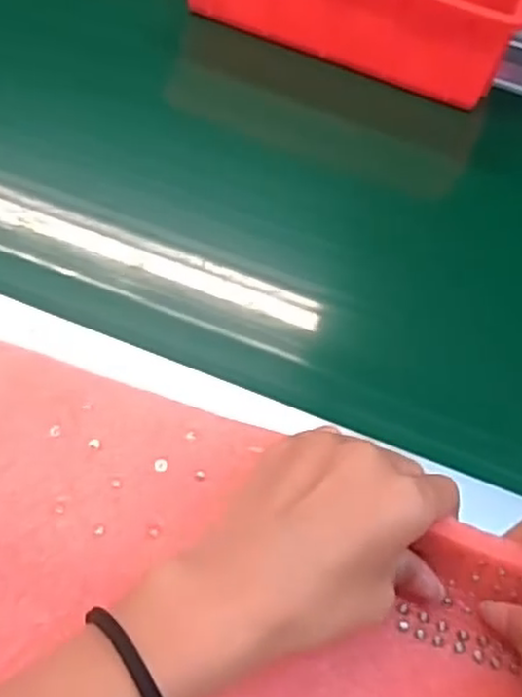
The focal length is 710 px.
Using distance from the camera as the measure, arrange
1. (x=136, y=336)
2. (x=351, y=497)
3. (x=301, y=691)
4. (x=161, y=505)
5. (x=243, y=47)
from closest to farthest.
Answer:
(x=351, y=497) → (x=301, y=691) → (x=161, y=505) → (x=243, y=47) → (x=136, y=336)

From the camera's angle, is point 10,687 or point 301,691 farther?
point 301,691

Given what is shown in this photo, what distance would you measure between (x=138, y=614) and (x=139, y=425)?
115 mm

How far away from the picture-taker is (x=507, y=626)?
294mm

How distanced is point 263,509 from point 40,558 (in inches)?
4.29

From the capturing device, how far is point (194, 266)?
99.6 centimetres

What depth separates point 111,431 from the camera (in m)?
0.35

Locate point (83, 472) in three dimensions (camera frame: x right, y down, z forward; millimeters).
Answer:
(-82, 57, 336)

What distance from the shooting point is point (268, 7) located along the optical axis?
1.968ft

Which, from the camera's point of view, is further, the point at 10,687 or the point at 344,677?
the point at 344,677

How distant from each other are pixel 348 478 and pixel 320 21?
0.46m

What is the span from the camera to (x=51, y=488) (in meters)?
0.33

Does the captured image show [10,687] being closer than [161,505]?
Yes

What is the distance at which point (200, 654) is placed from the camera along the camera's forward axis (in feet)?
0.79

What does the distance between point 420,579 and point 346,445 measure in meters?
0.07

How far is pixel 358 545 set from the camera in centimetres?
25.7

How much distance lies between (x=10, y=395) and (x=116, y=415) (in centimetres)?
5.3

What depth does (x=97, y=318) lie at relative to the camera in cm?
108.9

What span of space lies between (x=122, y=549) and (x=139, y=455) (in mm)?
43

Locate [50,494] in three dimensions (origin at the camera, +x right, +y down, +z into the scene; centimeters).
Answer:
(-9.5, 6.6, 32.8)

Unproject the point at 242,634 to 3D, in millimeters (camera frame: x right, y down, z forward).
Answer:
(-6, 94, 244)

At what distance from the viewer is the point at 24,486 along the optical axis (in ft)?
1.08

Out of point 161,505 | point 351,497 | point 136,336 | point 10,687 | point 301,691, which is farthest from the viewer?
point 136,336
